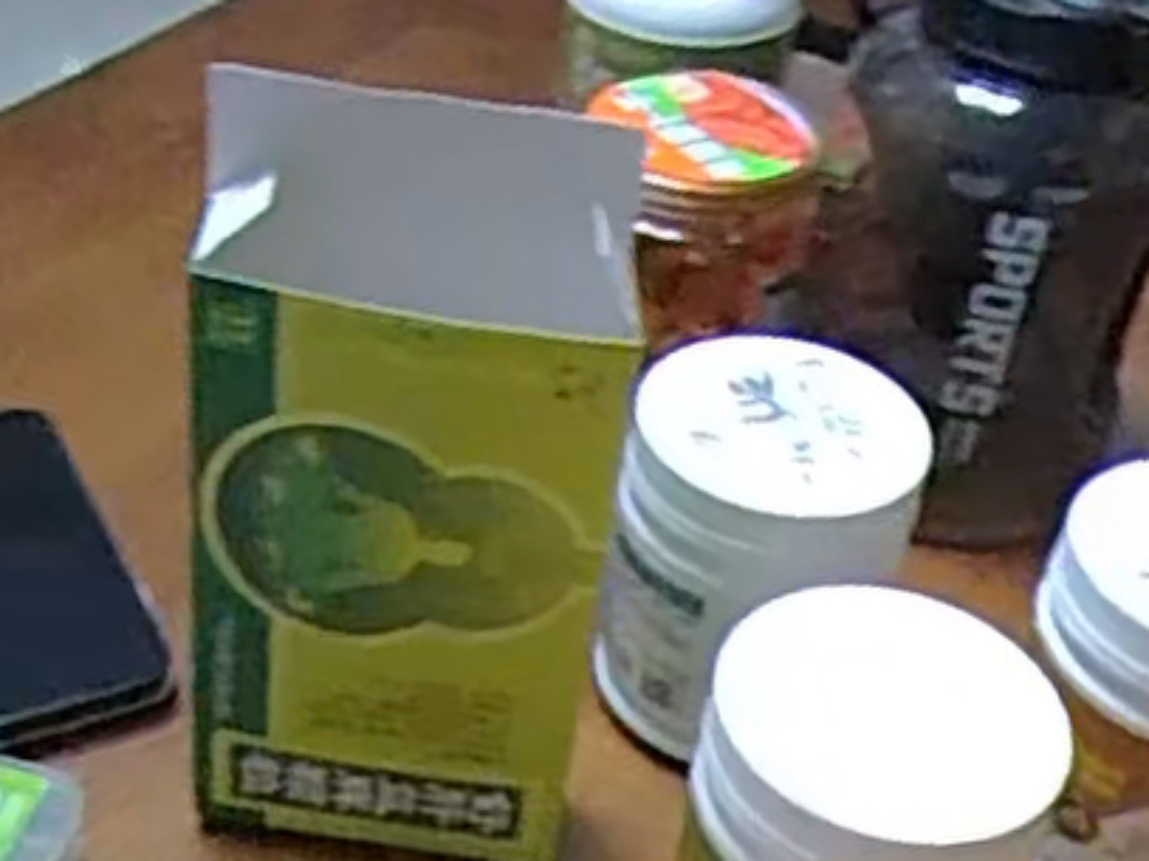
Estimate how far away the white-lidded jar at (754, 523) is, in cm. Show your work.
Opposite edges: (684, 342), (682, 761)
True size ≈ 13.5 cm
Apparent size = √((684 - 682)² + (761 - 342)²) = 419 px
Focal length ≈ 1800 px
Depth = focal length · true size / apparent size = 1800 · 13.5 / 419 = 58.0 cm
